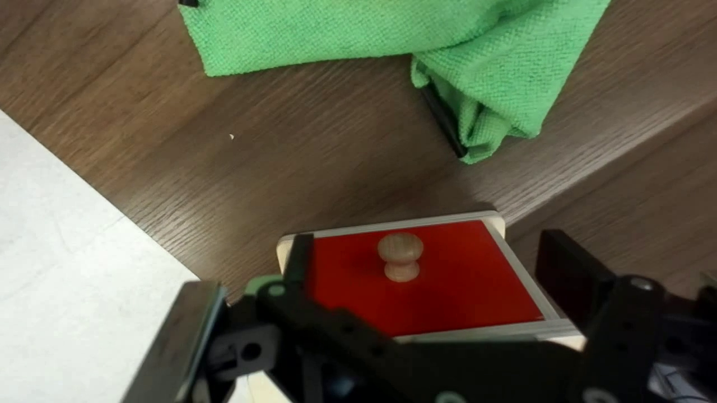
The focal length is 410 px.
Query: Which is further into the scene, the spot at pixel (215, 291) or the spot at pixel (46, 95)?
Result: the spot at pixel (46, 95)
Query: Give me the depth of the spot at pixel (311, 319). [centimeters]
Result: roughly 9.9 centimeters
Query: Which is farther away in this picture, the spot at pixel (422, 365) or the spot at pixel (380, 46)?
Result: the spot at pixel (380, 46)
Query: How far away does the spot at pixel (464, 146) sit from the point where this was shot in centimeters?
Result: roughly 23.2 centimeters
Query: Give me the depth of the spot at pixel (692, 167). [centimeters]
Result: roughly 25.3 centimeters
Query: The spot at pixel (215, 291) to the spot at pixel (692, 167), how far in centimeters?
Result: roughly 28.5 centimeters
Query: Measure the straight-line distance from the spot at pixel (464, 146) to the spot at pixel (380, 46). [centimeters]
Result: roughly 7.4 centimeters
